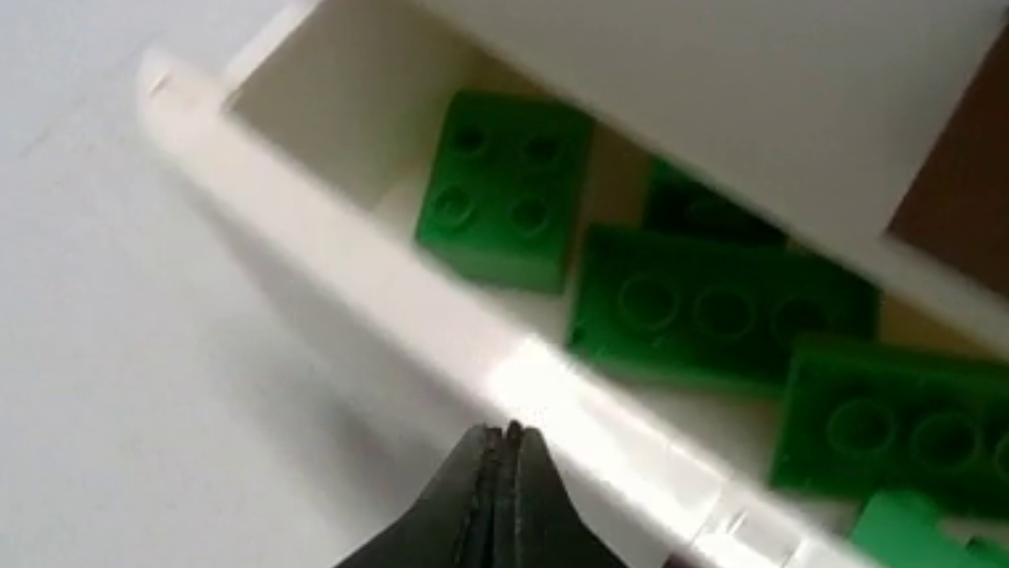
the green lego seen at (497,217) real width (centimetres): 3.2
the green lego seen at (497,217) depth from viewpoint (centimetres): 21.8
